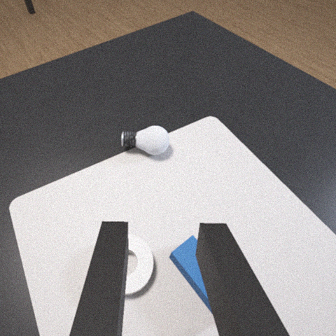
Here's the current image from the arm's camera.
the roll of tape at column 143, row 265 L/R of the jaws = left
fingertips to the bulb at column 148, row 140 (cm) = 26
axial distance tip to the roll of tape at column 143, row 265 (cm) = 12
